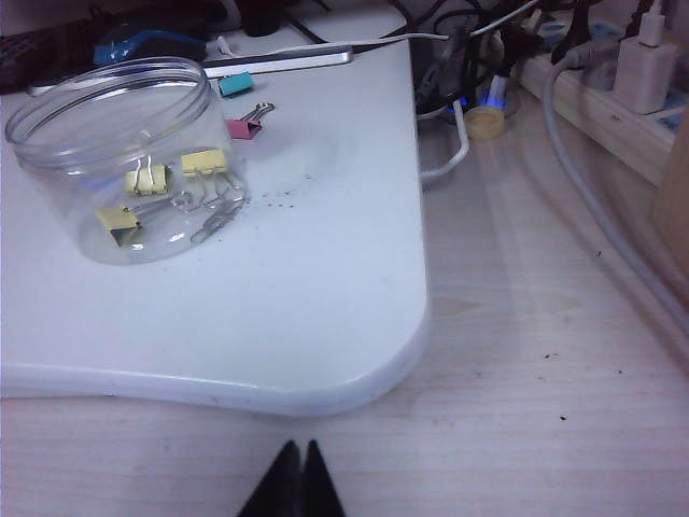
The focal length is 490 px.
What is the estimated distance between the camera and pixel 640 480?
0.195m

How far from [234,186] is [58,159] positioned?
8.8 cm

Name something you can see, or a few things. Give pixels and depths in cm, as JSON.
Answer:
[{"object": "round box", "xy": [120, 152], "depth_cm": 22.5}]

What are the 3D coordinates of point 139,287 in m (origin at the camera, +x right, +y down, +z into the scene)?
(-0.102, 0.014, 0.237)

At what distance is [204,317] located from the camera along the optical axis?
215 millimetres

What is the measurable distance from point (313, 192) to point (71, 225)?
126 millimetres

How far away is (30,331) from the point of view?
225mm

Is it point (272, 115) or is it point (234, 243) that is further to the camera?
point (272, 115)

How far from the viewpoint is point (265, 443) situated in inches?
9.06

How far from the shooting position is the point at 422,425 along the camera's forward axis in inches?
8.86

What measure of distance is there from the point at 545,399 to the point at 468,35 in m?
0.331

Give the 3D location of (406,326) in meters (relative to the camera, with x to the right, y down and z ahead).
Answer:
(0.022, 0.028, 0.195)

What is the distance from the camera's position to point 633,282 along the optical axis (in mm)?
269

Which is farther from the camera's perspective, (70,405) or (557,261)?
(557,261)

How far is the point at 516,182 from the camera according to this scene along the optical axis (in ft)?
1.151

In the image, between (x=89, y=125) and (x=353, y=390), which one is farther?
(x=89, y=125)

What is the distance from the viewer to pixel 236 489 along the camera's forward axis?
216 mm

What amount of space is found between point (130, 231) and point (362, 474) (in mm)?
162
